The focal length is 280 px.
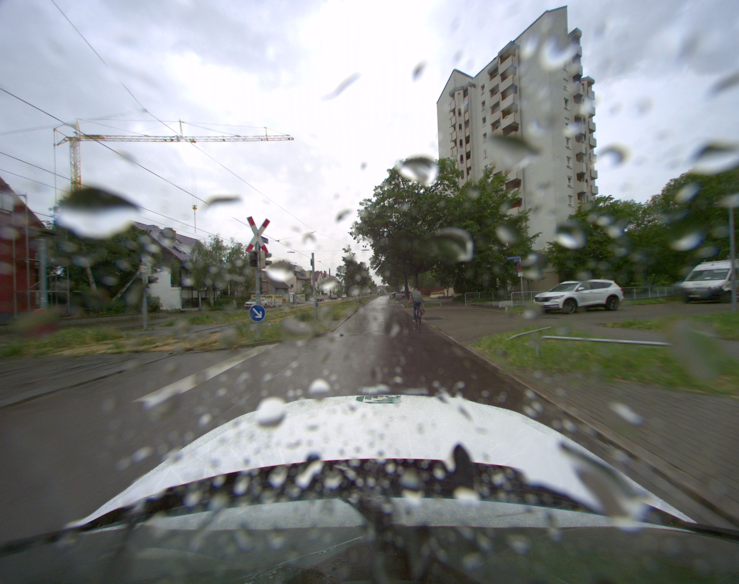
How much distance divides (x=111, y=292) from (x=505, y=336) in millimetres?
32265

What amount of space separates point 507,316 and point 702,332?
7.21 metres

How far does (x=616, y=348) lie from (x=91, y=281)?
30.5 metres

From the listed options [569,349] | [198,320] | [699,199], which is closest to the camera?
[569,349]

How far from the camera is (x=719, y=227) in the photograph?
18.8 metres

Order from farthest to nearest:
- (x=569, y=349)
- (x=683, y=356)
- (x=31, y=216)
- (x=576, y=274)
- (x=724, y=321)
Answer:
(x=576, y=274) > (x=31, y=216) > (x=724, y=321) > (x=569, y=349) > (x=683, y=356)

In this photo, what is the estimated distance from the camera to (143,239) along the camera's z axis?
23.7 m

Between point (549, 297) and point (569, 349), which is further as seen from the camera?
point (549, 297)

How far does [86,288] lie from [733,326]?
111ft

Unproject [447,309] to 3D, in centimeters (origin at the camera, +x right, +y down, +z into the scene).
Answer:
(586, 151, 2239)

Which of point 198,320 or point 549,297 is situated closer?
point 549,297

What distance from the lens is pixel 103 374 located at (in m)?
5.89

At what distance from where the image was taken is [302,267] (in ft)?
32.9

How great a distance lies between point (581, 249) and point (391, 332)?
32.0m

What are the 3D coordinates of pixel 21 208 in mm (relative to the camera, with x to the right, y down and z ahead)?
(-22978, -5254, 17988)

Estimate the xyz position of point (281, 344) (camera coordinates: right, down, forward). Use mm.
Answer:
(-3248, 1854, 9626)

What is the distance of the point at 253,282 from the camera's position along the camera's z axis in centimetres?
4629

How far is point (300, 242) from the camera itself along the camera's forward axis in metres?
10.1

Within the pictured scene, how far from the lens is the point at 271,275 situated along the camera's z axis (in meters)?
9.76

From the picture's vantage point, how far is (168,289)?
34770mm

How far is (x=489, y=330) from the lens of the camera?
9792mm

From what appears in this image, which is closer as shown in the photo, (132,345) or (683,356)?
(683,356)

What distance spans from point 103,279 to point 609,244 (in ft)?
167
